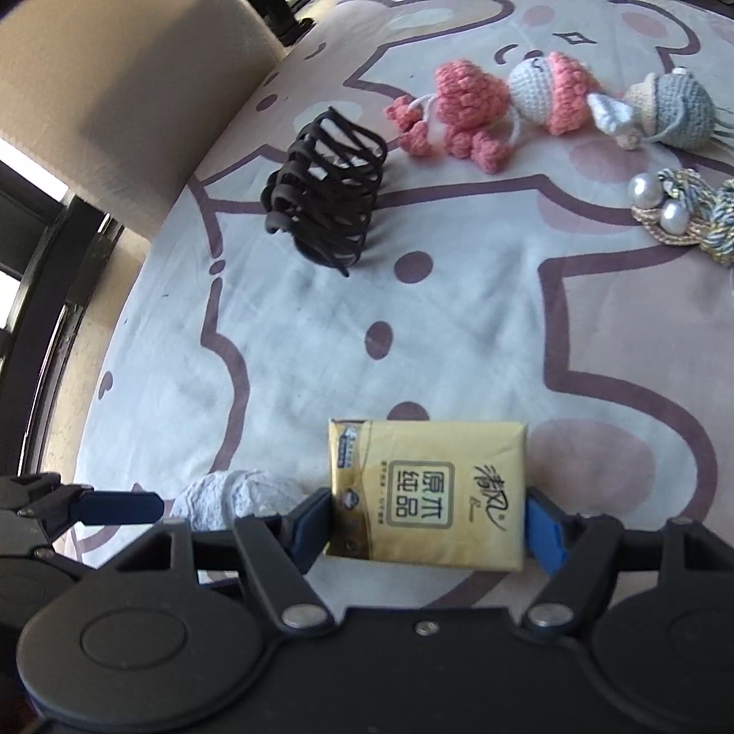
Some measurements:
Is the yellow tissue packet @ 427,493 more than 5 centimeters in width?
Yep.
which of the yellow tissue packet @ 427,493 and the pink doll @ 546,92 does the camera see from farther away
The pink doll is more distant.
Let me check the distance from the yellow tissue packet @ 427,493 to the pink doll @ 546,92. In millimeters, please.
It's about 215 millimeters.
